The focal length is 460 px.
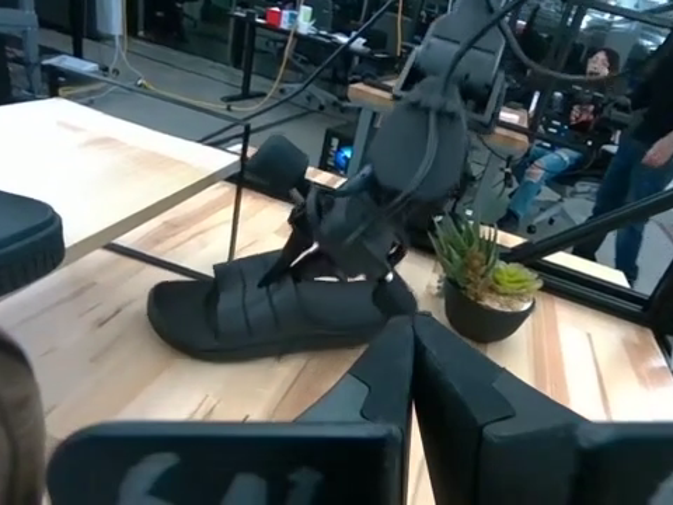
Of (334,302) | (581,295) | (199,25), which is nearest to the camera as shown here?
(334,302)

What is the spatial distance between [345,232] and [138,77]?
4.794 m

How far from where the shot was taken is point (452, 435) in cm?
7.1

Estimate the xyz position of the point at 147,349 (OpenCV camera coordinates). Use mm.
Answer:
(-164, 85, 409)

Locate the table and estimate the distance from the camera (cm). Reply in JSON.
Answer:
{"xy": [209, 392], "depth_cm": 38.1}

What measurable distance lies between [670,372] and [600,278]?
205mm

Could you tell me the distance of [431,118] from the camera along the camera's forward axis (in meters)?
0.294

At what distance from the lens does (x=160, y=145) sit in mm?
424

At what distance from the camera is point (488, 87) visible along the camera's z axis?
0.346 meters

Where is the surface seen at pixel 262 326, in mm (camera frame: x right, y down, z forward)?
(-64, 66, 410)

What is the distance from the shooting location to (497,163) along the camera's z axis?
1.994 meters

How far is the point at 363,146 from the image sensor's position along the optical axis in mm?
2088

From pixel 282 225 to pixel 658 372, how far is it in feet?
1.768

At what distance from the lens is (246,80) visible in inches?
184.13

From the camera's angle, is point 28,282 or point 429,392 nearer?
point 429,392

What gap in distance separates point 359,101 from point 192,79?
3457mm

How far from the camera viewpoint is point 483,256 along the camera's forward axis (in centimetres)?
49.0

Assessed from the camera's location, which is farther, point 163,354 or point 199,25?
point 199,25
